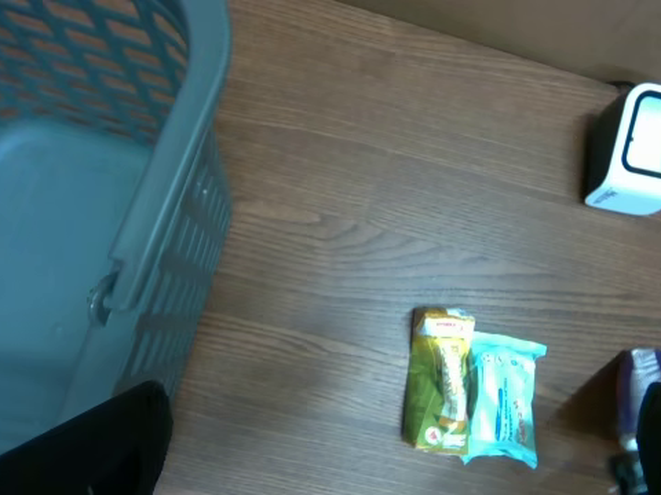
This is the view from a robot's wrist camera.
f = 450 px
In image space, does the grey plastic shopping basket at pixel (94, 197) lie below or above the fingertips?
The grey plastic shopping basket at pixel (94, 197) appears above the fingertips in the photo.
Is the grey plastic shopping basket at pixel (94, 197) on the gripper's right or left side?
Easy: left.
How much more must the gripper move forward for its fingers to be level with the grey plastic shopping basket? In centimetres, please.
33.1 cm ahead.
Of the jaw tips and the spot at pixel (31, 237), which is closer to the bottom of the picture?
The jaw tips are closer to the bottom edge than the spot at pixel (31, 237).
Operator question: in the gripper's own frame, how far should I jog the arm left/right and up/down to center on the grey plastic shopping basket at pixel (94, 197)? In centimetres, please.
Move the gripper 29.0 cm left and 7.1 cm down.
